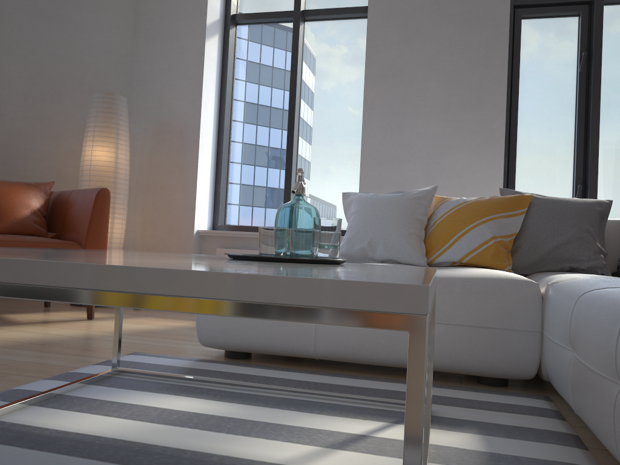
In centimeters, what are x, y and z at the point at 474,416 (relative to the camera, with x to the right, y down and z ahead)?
(49, 54, 159)

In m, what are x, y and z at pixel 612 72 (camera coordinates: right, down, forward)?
(2.26, -1.19, 4.01)

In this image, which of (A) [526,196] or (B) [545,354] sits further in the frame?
(A) [526,196]

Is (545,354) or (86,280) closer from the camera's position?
(86,280)

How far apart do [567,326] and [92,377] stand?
1.47 m

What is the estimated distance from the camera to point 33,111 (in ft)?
13.4

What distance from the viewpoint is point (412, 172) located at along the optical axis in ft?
12.7

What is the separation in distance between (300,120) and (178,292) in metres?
4.05

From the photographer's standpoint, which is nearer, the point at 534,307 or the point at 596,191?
the point at 534,307

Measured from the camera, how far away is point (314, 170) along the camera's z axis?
4.52m

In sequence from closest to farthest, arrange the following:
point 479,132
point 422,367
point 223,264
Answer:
point 422,367 < point 223,264 < point 479,132

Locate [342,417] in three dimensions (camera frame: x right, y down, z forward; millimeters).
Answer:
(93, 520, 1509)

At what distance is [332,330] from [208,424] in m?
0.79

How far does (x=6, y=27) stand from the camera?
399 cm

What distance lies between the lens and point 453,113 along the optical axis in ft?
12.5

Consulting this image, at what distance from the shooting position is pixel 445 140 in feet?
12.5

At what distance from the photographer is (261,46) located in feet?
15.4

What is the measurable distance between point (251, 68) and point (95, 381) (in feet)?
11.6

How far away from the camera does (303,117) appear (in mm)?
4565

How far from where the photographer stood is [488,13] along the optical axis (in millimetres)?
3789

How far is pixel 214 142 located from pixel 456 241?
2.61 meters

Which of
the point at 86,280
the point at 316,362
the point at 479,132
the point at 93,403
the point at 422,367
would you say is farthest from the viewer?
the point at 479,132

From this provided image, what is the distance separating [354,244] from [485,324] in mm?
931
